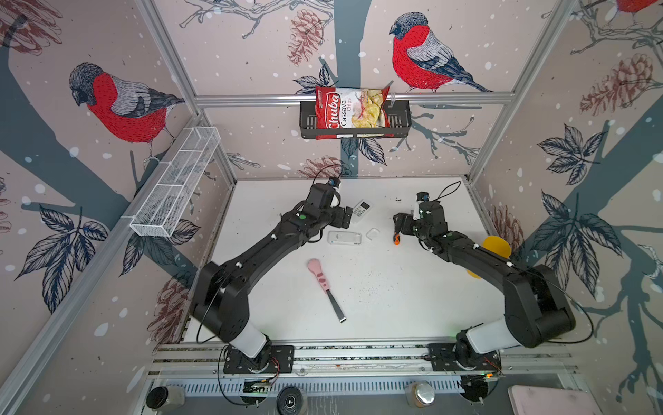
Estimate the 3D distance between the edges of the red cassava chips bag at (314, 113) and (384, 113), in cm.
25.0
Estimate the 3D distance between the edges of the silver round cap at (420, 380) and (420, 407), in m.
0.057
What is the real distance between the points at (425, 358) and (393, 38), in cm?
101.4
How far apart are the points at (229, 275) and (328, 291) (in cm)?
47.4
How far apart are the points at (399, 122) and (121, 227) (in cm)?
91.4
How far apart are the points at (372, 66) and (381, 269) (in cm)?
74.0
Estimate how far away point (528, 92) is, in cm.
91.0
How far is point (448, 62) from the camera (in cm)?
88.0
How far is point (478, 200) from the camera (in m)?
1.203
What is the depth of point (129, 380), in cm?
67.2
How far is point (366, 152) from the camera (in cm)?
118.0
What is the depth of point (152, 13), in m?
0.729
